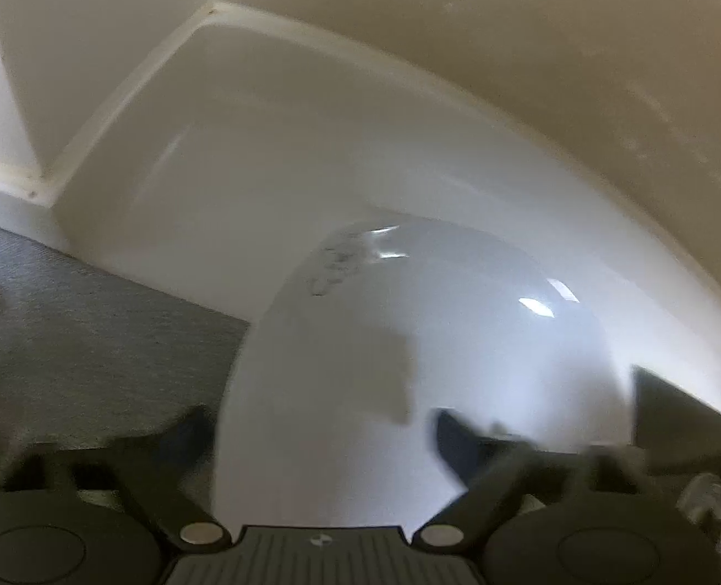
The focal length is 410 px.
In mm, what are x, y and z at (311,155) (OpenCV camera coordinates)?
(-36, -107, 307)

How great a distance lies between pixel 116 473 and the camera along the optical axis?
0.069 m

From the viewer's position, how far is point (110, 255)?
0.743 ft

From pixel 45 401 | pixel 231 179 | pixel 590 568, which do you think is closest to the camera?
pixel 590 568

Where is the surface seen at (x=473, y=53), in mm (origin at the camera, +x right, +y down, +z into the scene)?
(124, -254, 373)

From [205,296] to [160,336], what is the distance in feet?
0.122

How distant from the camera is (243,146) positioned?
0.291 m

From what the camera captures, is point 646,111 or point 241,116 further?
point 646,111

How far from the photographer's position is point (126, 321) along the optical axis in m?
0.219

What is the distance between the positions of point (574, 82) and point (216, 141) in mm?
374

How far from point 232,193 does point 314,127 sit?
97 mm

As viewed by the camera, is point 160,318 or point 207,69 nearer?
point 160,318

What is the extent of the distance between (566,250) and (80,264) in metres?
0.407

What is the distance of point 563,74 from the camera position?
363 mm

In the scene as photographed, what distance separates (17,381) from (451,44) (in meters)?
0.477

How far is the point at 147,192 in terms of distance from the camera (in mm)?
250

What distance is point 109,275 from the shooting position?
0.734 ft

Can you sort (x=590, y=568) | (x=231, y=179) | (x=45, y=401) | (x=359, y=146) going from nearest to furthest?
(x=590, y=568) < (x=45, y=401) < (x=231, y=179) < (x=359, y=146)

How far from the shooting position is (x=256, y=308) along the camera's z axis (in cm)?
24.8

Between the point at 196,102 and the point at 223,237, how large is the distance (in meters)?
0.127

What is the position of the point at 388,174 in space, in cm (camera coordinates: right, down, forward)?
(2.3, -9.5, 32.1)

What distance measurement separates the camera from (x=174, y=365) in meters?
0.220

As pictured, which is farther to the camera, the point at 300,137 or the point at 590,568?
the point at 300,137
